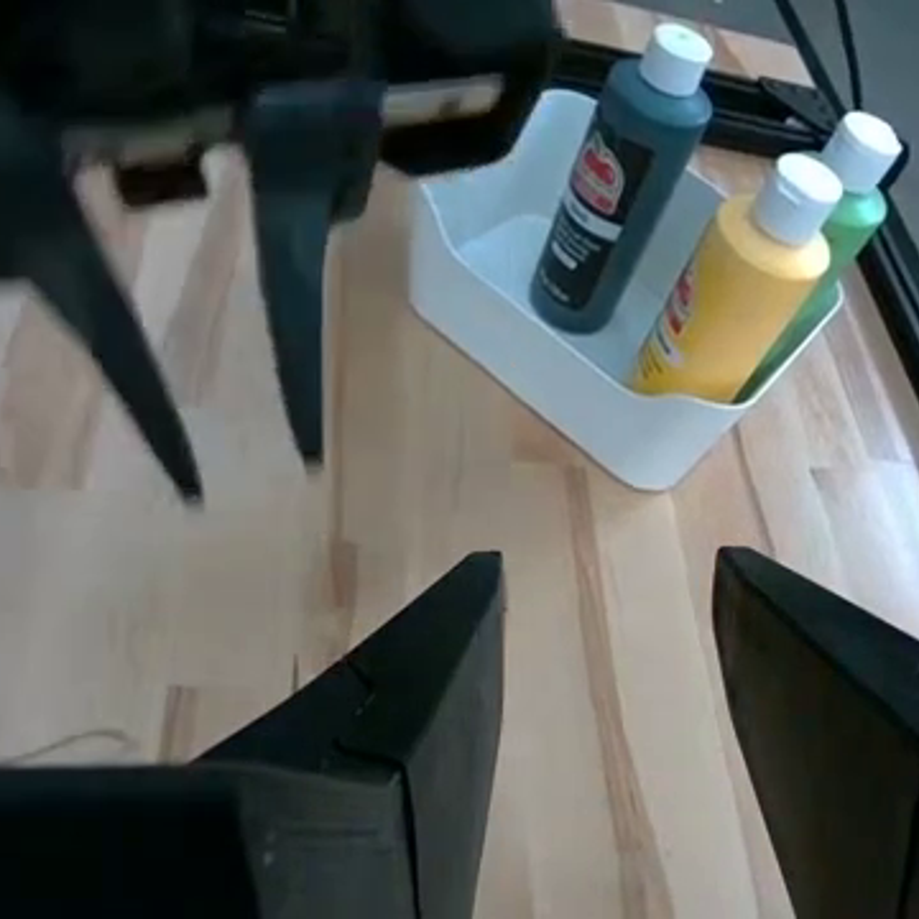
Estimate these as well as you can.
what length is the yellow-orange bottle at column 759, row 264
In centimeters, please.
10.8 centimeters
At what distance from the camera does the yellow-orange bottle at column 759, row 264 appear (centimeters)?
31.0 centimeters
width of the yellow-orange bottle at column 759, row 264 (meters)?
0.046 meters
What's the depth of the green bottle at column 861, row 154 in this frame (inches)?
13.4 inches
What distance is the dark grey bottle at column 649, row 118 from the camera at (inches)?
14.1 inches
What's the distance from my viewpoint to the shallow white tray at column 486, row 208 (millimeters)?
467 millimeters
